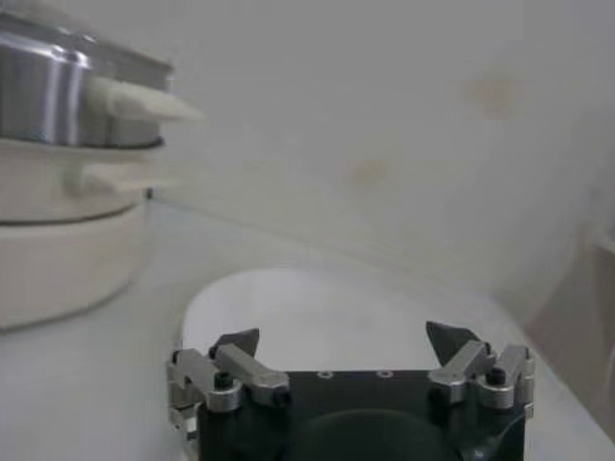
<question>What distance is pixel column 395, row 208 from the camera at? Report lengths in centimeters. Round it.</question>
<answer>69 cm</answer>
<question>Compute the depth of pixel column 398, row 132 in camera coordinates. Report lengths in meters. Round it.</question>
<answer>0.66 m</answer>
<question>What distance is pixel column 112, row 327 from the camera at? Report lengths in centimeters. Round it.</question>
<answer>37 cm</answer>
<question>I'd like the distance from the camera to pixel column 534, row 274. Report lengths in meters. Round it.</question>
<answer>0.70 m</answer>
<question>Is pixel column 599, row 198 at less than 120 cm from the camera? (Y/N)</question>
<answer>Y</answer>
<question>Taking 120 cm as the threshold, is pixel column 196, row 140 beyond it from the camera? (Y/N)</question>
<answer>N</answer>
